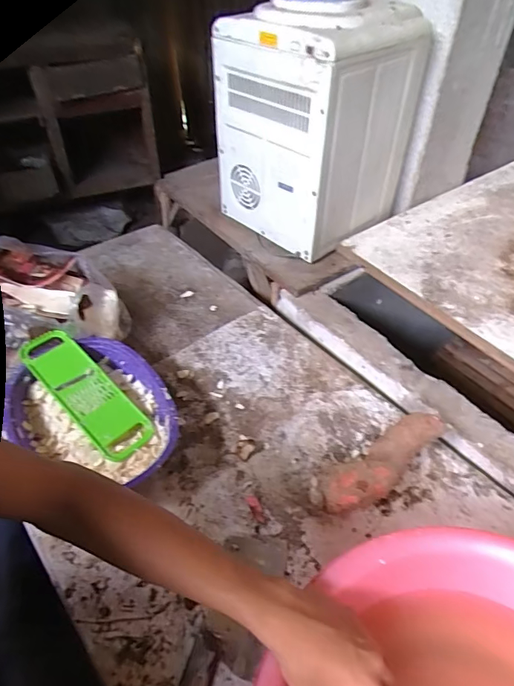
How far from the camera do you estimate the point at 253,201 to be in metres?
1.003

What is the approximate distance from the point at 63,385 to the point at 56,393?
0.016 m

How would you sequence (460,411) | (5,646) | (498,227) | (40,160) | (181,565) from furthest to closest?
1. (40,160)
2. (498,227)
3. (460,411)
4. (5,646)
5. (181,565)

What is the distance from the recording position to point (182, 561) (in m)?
0.389

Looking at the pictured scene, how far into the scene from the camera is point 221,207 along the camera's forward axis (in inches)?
43.11

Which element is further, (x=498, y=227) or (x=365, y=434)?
(x=498, y=227)

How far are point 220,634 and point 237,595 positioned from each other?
162 millimetres

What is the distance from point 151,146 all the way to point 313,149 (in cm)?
137.7

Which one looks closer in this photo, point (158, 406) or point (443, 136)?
point (158, 406)

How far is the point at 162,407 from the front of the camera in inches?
26.16

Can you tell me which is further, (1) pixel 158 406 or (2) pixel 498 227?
(2) pixel 498 227

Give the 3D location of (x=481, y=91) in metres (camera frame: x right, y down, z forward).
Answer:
(0.514, -0.575, 1.009)

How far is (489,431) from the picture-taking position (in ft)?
2.256

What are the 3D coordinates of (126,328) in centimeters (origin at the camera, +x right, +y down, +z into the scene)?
(-24.7, -2.7, 83.5)

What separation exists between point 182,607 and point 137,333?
19.22 inches

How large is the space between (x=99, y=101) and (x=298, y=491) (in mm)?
1864

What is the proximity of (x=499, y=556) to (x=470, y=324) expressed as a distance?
44.7 cm

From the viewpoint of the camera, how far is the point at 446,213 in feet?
3.507

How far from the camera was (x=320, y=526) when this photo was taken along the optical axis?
0.595 metres

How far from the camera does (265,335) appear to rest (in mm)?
855

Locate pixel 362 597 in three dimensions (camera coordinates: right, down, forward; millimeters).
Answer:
(112, 270, 469)

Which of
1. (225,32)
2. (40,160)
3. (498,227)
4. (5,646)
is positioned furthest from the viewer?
(40,160)

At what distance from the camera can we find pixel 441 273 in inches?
36.06
